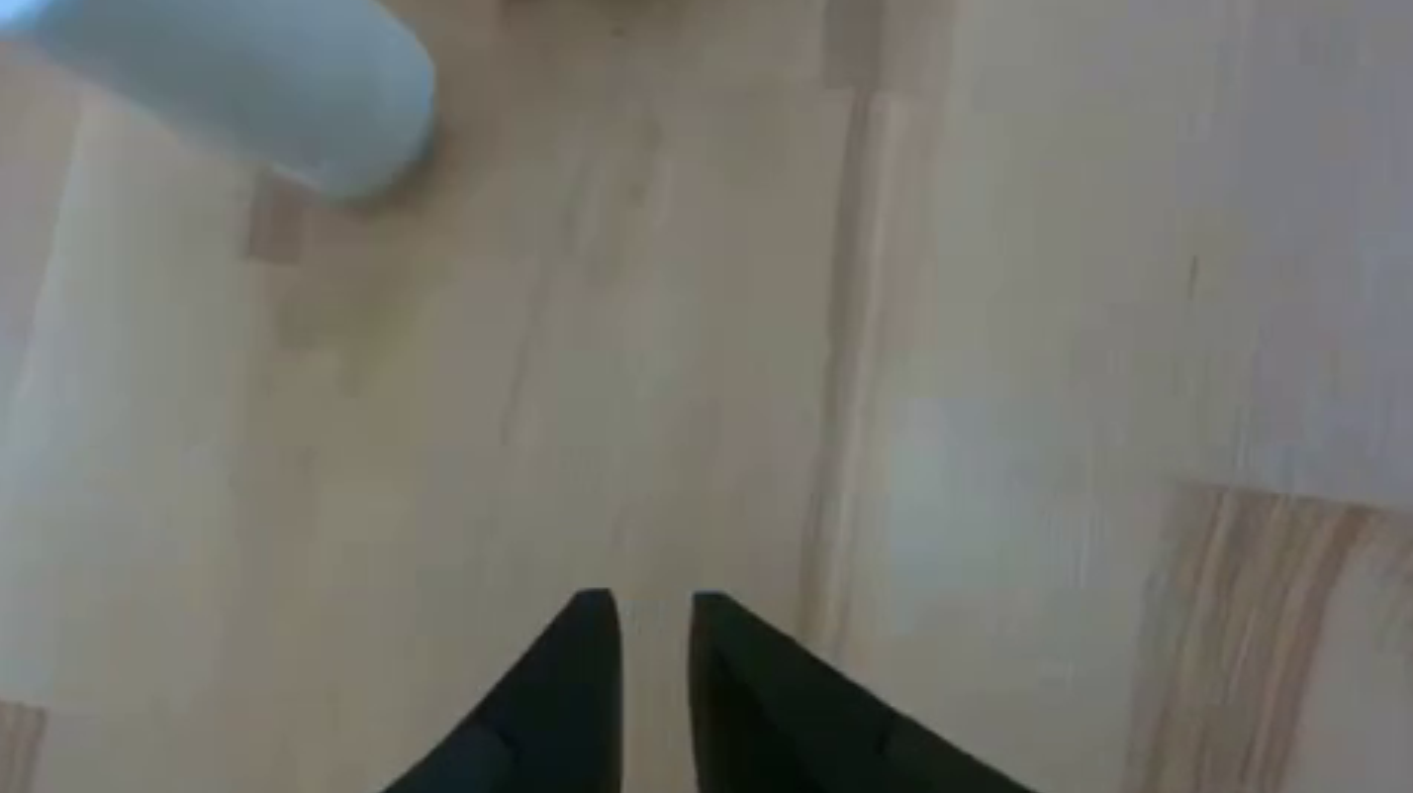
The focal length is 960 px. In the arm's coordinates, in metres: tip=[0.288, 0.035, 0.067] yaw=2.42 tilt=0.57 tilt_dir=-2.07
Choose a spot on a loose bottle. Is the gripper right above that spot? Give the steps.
Loose bottle: pixel (188, 43)
Where the gripper would land: (674, 644)
Offset right in the picture ≈ -0.067 m
Offset up in the picture ≈ 0.085 m
Picture right, in the arm's axes = (cos(yaw), sin(yaw)) = (cos(2.42), sin(2.42)) = (-0.751, 0.661)
Picture up, in the arm's axes = (-sin(yaw), cos(yaw)) = (-0.661, -0.751)
Move = offset right × picture right + offset up × picture up = -0.067 × (-0.751, 0.661) + 0.085 × (-0.661, -0.751) = (-0.006, -0.108) m
Goal = tip + move = (0.288, 0.035) + (-0.006, -0.108) = (0.282, -0.073) m
Length of the move = √((-0.006)² + (-0.108)²) = 0.108 m
Lined up (within 0.02 m)? 0.108 ≥ 0.02, so no
